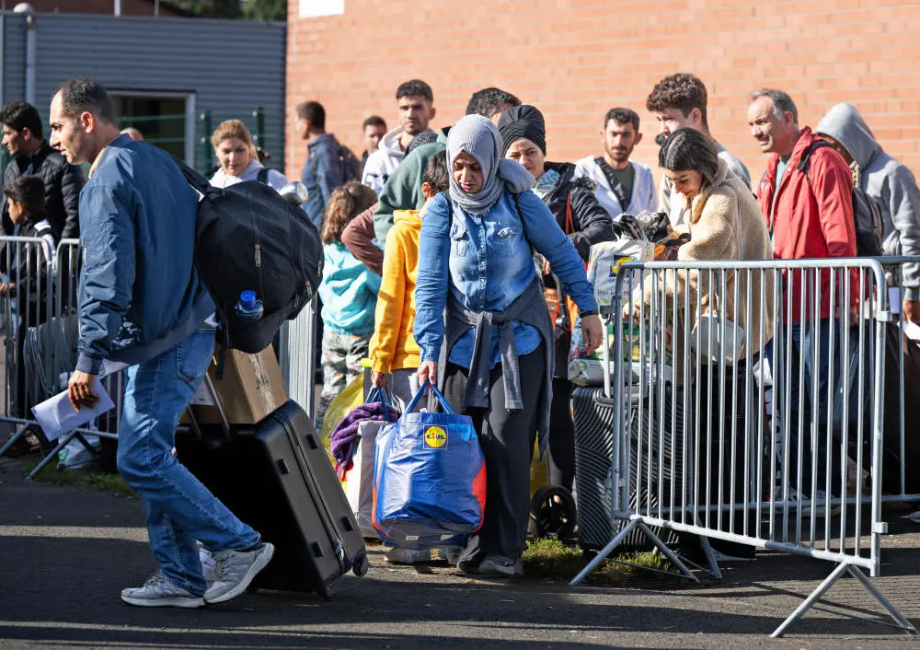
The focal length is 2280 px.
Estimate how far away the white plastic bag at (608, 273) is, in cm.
1004.3
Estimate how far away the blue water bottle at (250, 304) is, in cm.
823.0
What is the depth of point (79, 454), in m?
14.136
